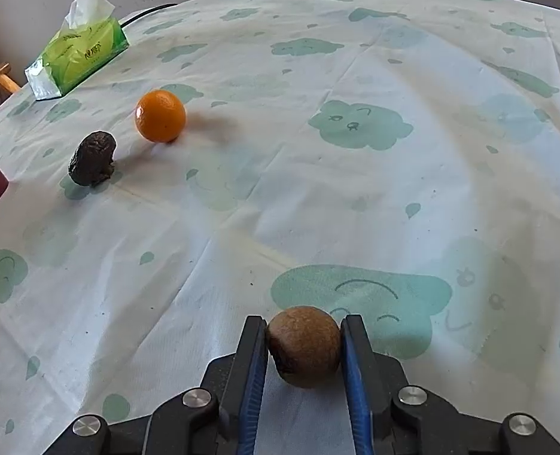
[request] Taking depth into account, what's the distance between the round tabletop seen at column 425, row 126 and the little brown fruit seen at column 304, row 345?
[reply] 5.7 inches
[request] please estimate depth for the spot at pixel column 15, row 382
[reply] 5.5 inches
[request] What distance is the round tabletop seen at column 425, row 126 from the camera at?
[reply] 7.5 inches
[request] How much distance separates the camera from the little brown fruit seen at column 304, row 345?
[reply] 4.2 inches
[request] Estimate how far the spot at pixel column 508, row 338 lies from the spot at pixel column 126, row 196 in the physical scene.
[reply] 8.3 inches
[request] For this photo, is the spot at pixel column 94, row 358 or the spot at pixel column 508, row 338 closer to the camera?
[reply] the spot at pixel column 508, row 338
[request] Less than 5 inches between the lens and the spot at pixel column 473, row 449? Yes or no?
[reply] yes
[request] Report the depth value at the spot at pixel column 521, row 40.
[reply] 10.3 inches
